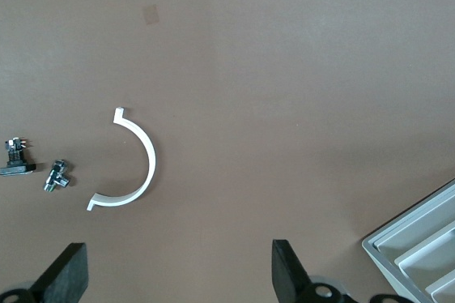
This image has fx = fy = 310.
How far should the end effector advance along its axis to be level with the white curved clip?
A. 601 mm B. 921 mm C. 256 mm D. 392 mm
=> D.
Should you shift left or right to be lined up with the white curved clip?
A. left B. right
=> A.
